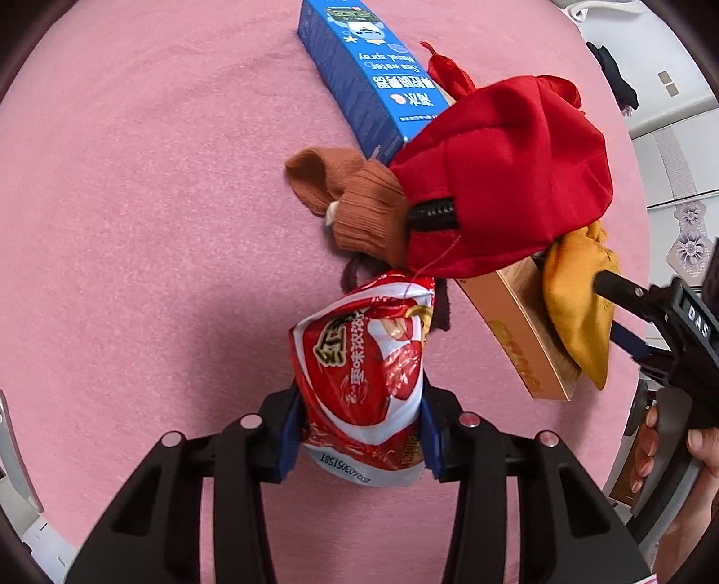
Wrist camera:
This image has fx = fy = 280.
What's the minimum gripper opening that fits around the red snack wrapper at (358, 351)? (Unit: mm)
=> 43 millimetres
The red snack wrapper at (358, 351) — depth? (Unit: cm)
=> 8.3 centimetres
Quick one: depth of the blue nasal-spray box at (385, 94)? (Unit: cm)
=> 12.1 centimetres
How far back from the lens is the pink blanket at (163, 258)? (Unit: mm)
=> 126 millimetres
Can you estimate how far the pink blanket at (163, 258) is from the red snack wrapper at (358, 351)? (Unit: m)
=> 0.125 metres
